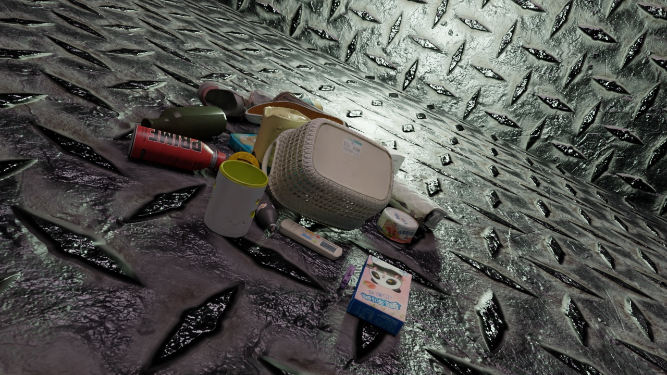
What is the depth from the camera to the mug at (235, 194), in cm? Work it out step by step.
Edge pixels: (246, 162), (220, 235)
Actual size across the line of sight ~ 13.0 cm
Size in pixels = sqrt((246 - 220)**2 + (235 - 162)**2) = 77 px
Focal length ~ 480 px
Depth = focal length * actual size / size in pixels = 480 * 13.0 / 77 = 81.0 cm
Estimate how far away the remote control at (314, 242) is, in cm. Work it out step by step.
Edge pixels: (279, 223), (340, 255)
Actual size across the line of sight ~ 12.7 cm
Size in pixels = sqrt((340 - 279)**2 + (255 - 223)**2) = 69 px
Depth = focal length * actual size / size in pixels = 480 * 12.7 / 69 = 88.3 cm
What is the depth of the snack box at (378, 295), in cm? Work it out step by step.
Edge pixels: (395, 267), (369, 323)
Actual size across the line of sight ~ 10.4 cm
Size in pixels = sqrt((395 - 369)**2 + (323 - 267)**2) = 62 px
Depth = focal length * actual size / size in pixels = 480 * 10.4 / 62 = 80.5 cm
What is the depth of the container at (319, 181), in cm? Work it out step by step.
Edge pixels: (269, 146), (387, 204)
Actual size across the line of sight ~ 26.0 cm
Size in pixels = sqrt((387 - 269)**2 + (204 - 146)**2) = 131 px
Depth = focal length * actual size / size in pixels = 480 * 26.0 / 131 = 95.3 cm
